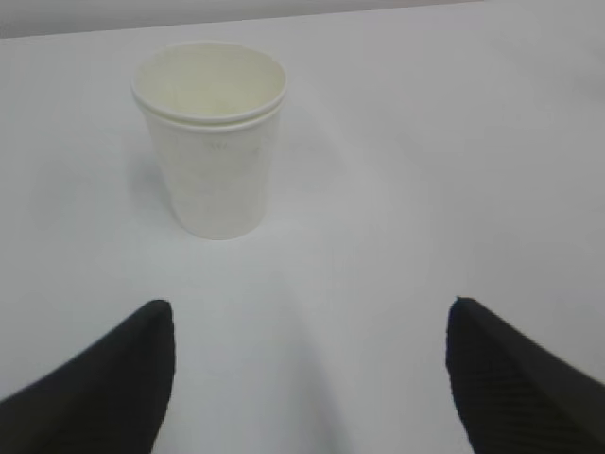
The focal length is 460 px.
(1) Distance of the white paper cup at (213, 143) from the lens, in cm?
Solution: That's 20.2 cm.
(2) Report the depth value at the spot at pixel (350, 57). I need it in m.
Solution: Around 0.424 m.
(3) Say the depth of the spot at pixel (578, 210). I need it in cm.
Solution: The camera is 29.3 cm from the spot at pixel (578, 210).
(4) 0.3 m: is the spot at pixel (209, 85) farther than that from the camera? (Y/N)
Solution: N
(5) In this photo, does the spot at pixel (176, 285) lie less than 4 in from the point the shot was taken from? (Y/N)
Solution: N
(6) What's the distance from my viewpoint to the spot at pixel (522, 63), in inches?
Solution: The depth is 17.1 in.
